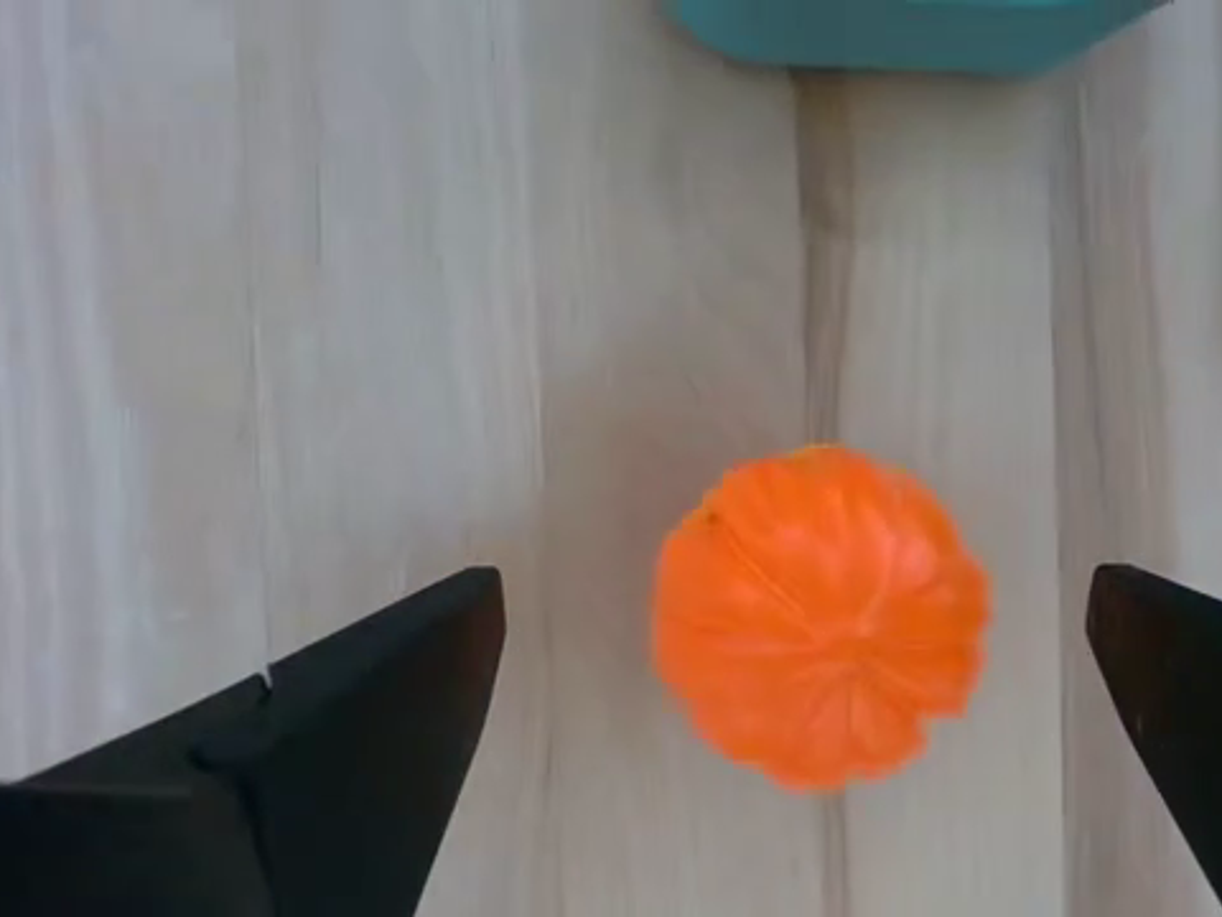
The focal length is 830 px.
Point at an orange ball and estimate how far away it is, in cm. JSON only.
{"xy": [821, 584], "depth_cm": 11.2}
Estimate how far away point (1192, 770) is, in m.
0.088
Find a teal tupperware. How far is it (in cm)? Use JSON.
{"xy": [963, 36], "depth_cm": 12.5}
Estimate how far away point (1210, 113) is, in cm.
15.4
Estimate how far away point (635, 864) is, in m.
0.145
